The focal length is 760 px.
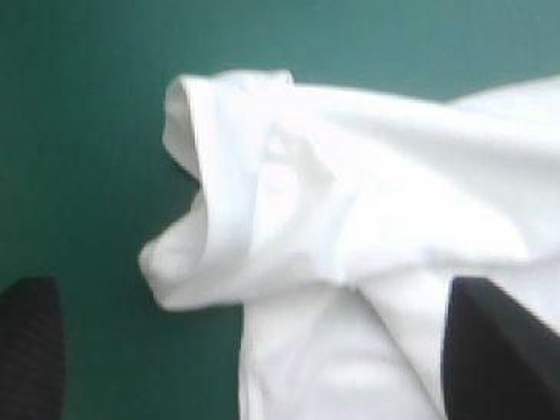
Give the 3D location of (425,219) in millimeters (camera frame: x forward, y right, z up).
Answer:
(320, 60, -4)

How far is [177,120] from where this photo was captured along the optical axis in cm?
33.8

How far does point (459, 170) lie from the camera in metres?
0.323

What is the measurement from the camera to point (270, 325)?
1.032 feet

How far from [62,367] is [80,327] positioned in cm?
21.3

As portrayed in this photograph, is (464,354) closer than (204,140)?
Yes

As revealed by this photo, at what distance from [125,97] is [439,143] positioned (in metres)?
0.143

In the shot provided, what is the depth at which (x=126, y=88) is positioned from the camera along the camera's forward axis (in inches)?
13.60

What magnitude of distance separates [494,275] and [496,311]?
220 millimetres

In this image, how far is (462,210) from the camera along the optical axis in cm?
32.1

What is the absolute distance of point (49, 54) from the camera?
1.151 ft

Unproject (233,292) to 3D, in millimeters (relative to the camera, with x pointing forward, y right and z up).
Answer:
(320, -19, -34)

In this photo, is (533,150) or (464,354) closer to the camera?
(464,354)

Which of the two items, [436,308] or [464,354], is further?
[436,308]

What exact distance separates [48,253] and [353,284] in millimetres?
133

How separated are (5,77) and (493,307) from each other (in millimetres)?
300

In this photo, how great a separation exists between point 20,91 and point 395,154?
17.5 cm

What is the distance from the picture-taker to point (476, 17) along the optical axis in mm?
340

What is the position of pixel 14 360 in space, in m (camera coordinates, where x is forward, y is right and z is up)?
(0.099, -0.034, -0.019)

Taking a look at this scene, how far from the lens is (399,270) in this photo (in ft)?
1.041

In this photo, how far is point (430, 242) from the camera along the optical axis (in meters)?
0.319
